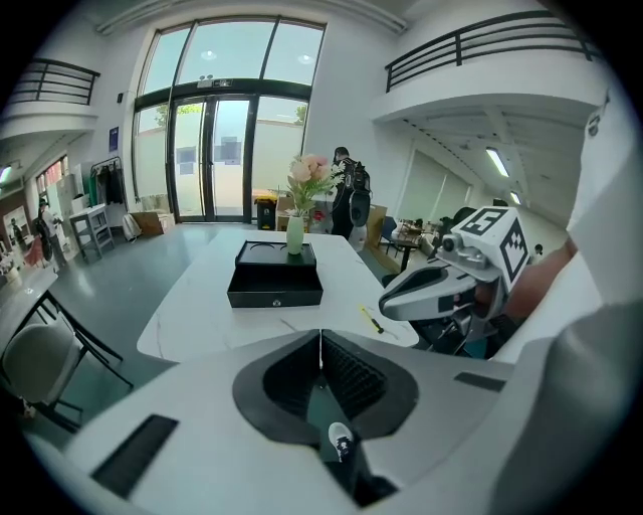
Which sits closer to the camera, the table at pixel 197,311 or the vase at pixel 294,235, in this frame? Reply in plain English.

The table is nearer.

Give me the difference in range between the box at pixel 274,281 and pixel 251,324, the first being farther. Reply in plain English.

0.4 ft more distance.

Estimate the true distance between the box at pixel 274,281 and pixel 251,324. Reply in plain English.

0.5 ft

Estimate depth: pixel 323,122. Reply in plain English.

Roughly 7.2 ft.

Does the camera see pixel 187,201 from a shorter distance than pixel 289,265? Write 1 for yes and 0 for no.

0

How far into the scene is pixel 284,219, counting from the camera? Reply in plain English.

Estimated at 7.2 ft.

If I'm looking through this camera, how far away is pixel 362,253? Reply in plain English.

Roughly 9.0 ft from the viewpoint.

